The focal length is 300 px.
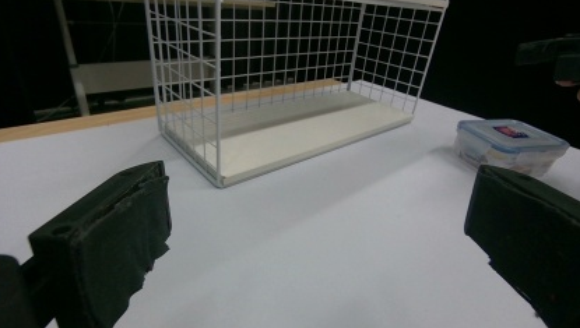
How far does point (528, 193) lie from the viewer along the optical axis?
0.071 m

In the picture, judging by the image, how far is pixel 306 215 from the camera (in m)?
0.299

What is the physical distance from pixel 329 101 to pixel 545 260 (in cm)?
52.2

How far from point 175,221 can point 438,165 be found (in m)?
0.346

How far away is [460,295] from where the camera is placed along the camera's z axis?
23.3 cm

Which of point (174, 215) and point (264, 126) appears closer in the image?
point (174, 215)

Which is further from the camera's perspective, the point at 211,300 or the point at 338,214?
the point at 338,214

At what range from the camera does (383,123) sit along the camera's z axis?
500 mm

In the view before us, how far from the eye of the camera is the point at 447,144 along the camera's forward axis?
1.605 feet

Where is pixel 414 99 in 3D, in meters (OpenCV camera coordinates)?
(0.286, -0.148, 0.696)

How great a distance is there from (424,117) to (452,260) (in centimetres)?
39.0

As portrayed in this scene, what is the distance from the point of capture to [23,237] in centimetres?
23.9

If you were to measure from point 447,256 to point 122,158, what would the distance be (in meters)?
0.359

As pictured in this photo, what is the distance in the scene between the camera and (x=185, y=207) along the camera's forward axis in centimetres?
29.0

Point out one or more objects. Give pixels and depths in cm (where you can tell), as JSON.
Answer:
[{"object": "container", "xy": [510, 144], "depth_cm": 37.7}, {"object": "rack", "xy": [287, 85]}]

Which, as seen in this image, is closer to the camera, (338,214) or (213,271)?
(213,271)

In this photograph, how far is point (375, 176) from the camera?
0.376 metres

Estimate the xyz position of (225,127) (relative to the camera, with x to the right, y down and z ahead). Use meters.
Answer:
(-0.089, -0.050, 0.420)
